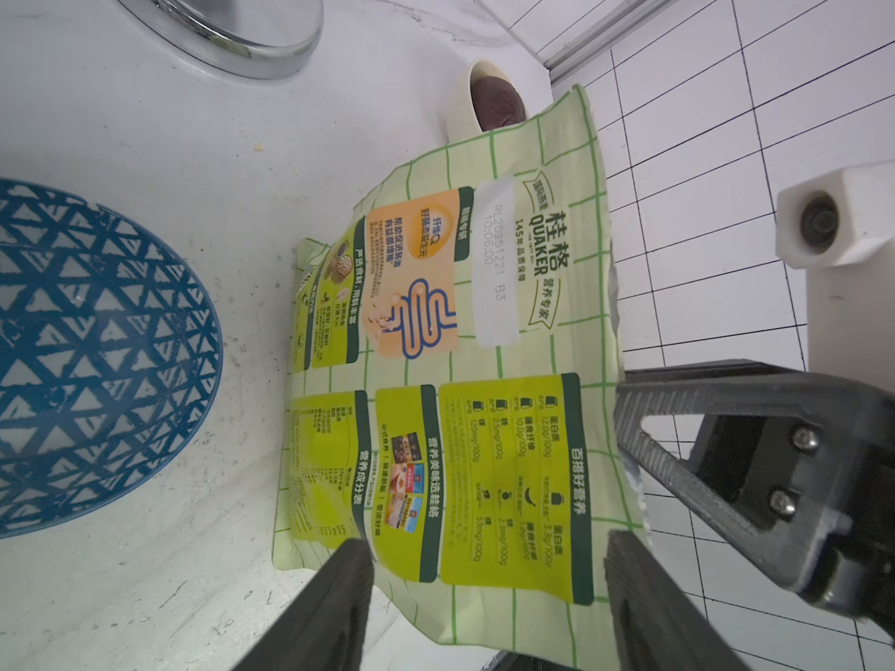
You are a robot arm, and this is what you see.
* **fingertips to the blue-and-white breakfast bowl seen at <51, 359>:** 20.7 cm
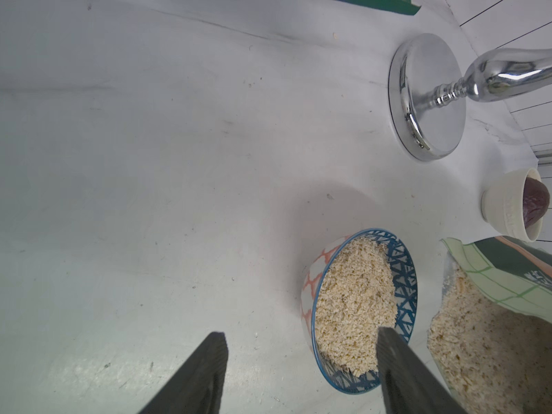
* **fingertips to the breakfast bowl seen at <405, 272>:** 15.4 cm
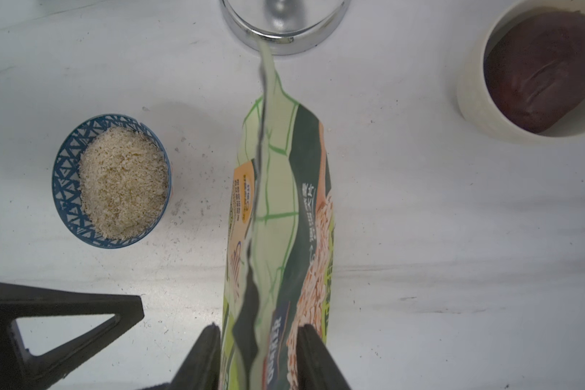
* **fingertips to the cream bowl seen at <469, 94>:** 25.9 cm
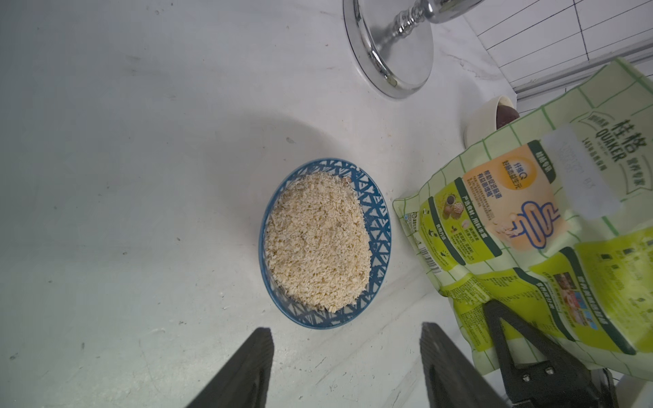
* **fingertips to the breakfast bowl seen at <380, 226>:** 12.5 cm
